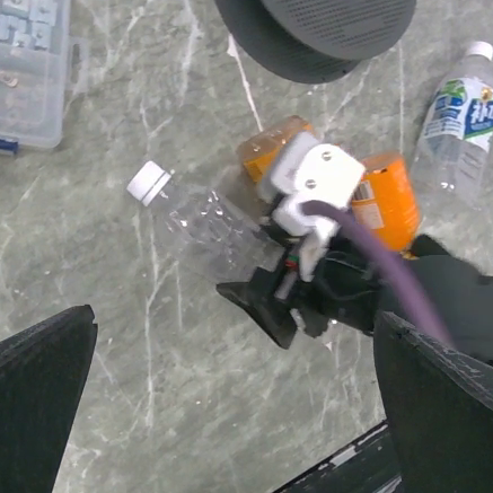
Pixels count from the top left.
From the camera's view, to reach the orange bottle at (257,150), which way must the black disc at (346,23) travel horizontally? left
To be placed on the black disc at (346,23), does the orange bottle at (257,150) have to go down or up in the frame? up
